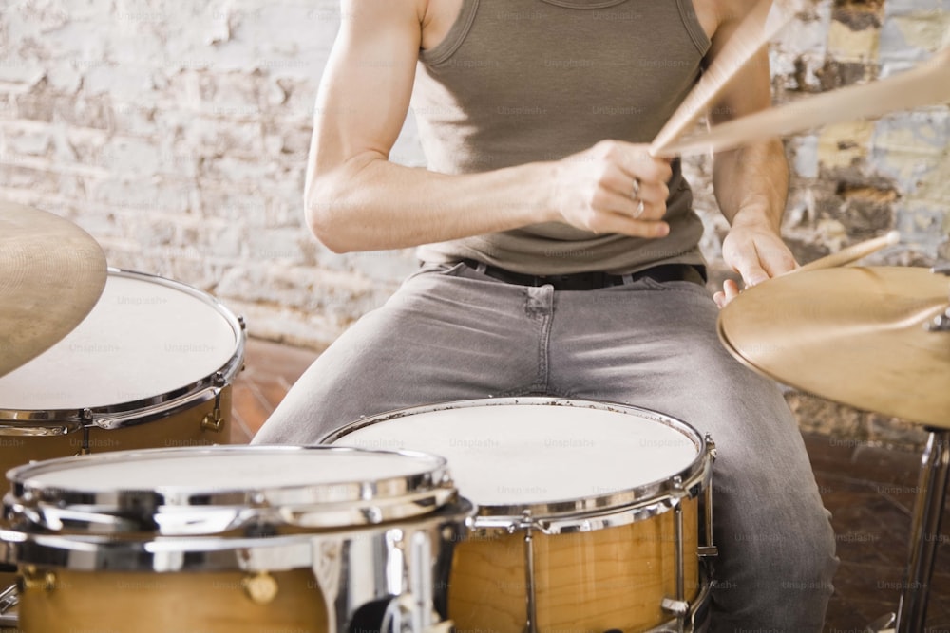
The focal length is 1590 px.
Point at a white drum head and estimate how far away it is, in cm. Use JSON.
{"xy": [218, 469], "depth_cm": 125.5}
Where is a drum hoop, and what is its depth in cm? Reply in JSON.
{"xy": [570, 507], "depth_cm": 134.6}
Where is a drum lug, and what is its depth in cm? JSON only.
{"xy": [216, 411], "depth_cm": 167.4}
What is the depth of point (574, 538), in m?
1.354
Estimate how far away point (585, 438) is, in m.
1.510
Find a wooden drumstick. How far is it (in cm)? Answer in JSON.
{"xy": [851, 252], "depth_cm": 160.7}
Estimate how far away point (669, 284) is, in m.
1.807
